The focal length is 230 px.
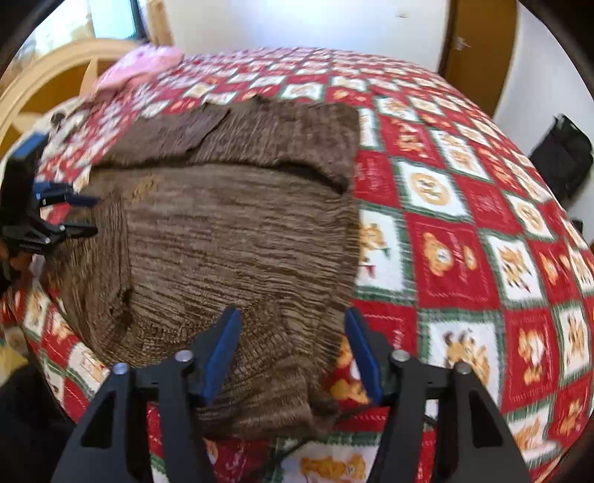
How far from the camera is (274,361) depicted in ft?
0.425

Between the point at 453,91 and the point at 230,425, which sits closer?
the point at 230,425

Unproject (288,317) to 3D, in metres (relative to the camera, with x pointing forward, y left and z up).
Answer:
(0.148, 0.002, -0.043)

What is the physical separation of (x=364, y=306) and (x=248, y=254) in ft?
0.318

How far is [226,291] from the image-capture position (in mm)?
162

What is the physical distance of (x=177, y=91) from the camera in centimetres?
47.0

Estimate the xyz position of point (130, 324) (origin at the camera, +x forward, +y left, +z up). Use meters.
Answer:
(0.148, 0.133, -0.059)

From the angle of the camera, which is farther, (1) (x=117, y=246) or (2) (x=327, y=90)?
(2) (x=327, y=90)

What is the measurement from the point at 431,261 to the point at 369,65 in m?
0.851

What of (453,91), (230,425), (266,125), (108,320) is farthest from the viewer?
(453,91)

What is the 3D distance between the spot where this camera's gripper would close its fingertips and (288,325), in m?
0.019

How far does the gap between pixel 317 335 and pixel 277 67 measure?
0.745 metres

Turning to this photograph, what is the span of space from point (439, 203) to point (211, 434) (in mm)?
300

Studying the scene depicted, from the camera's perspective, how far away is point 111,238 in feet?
0.636

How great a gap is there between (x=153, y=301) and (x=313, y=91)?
44.5 centimetres

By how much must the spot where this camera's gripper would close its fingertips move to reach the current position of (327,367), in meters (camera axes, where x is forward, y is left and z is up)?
(0.005, -0.023, -0.038)

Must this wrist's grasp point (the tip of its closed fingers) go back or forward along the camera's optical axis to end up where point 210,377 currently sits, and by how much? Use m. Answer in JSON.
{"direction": "back", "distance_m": 0.063}

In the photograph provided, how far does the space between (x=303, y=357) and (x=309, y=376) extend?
13 mm

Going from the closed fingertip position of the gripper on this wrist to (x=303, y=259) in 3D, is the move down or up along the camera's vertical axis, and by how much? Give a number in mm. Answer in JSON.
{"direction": "up", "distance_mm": 32}

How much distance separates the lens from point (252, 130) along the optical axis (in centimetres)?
26.4

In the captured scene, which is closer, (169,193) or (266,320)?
(266,320)

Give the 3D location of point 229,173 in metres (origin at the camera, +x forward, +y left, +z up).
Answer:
(0.227, 0.066, 0.086)

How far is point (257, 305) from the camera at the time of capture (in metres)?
0.154

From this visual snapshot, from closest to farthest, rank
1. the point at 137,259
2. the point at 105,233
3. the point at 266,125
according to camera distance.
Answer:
the point at 137,259
the point at 105,233
the point at 266,125

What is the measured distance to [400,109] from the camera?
0.353m

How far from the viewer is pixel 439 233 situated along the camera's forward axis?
7.40 inches

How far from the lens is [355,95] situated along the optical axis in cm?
36.7
